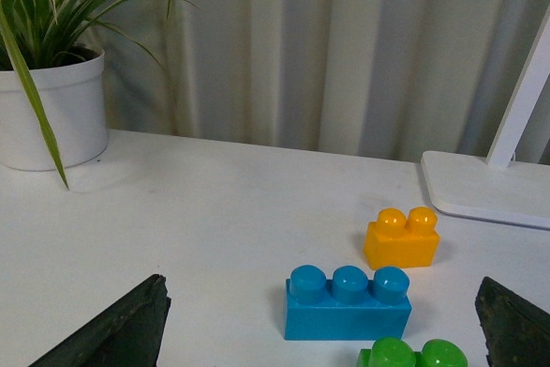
Tell me how far into the scene the yellow block sits, measured from the camera. Give it in inches. -> 14 inches from the camera.
What's the sideways correction so the jaws line up with the yellow block? Give it in inches. -> 4 inches right, roughly.
Need depth of the blue brick at pixel (349,307) from the camera. Give it in inches. -> Around 11 inches.
In the gripper's camera frame: up or down to point at the blue brick at pixel (349,307)? -> Down, in the camera frame.
